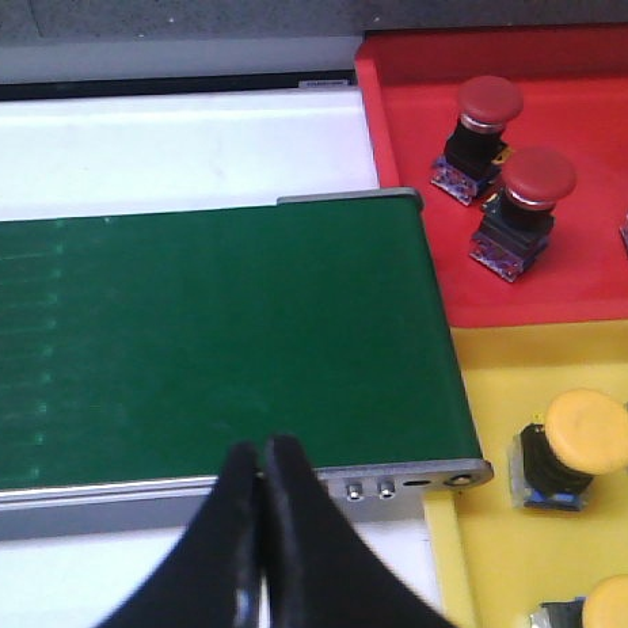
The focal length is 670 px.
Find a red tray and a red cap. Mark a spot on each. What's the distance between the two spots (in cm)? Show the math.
Red tray: at (608, 88), depth ~ 49.9 cm
Red cap: at (490, 101), depth ~ 38.8 cm
Offset in the image plane ~ 13.2 cm
Depth offset = 49.9 - 38.8 = 11.1 cm
Distance = sqrt(offset in the image plane**2 + depth offset**2) = sqrt(13.2**2 + 11.1**2) = 17.2 cm
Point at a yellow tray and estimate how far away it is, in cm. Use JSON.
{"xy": [517, 559], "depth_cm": 32.5}
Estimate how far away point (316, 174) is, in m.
0.47
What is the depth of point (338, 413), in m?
0.30
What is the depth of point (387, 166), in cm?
42.5
